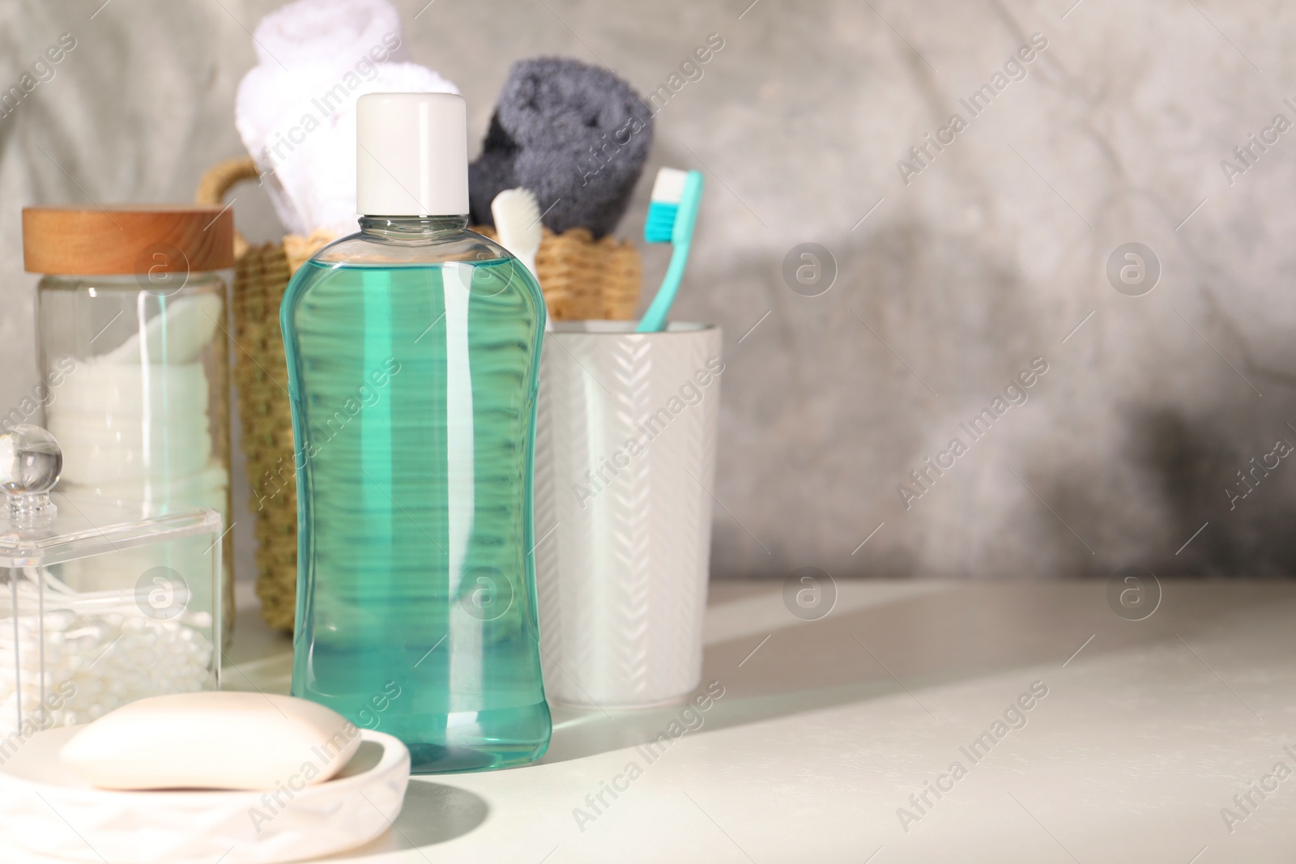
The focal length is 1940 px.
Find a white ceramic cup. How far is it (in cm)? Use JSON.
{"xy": [625, 508], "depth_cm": 63.6}
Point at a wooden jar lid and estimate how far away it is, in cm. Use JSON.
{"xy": [126, 239], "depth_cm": 64.9}
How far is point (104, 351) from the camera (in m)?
0.665
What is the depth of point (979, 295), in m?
0.819
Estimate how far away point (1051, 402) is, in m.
0.824
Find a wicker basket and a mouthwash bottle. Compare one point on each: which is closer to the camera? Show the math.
Wicker basket: at (267, 368), depth: about 69.5 cm
Mouthwash bottle: at (420, 456), depth: about 58.5 cm
Depths: 58.5 < 69.5
Answer: mouthwash bottle
